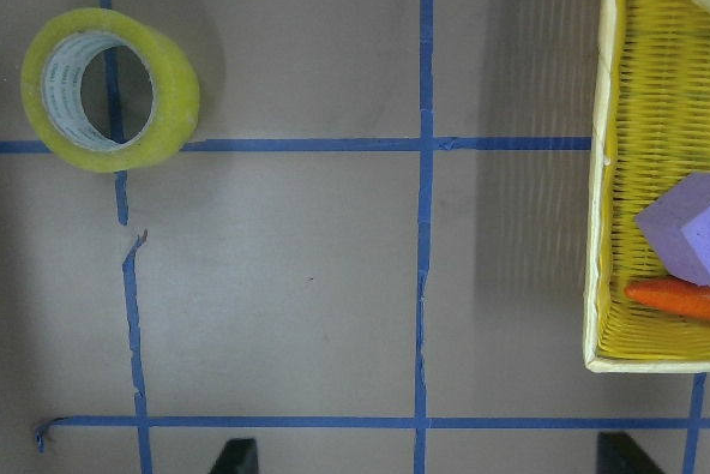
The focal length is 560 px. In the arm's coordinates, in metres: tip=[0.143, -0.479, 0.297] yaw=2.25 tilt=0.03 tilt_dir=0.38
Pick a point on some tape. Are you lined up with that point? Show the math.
Tape: pixel (74, 36)
Spot straight below the gripper: (403, 269)
Offset right in the image ~ -0.226 m
Offset up in the image ~ 0.177 m
Image right, in the arm's axes = (cos(yaw), sin(yaw)) = (cos(2.25), sin(2.25)) = (-0.628, 0.778)
Image up, in the arm's axes = (-sin(yaw), cos(yaw)) = (-0.778, -0.628)
Move = offset right * image right + offset up * image up = -0.226 * (-0.628, 0.778) + 0.177 * (-0.778, -0.628) = (0.004, -0.287) m
Target = tip + move = (0.143, -0.479) + (0.004, -0.287) = (0.147, -0.766) m
Distance to move = sqrt(0.004**2 + (-0.287)**2) = 0.287 m
Lined up (within 0.02 m)? 0.287 >= 0.02, so no
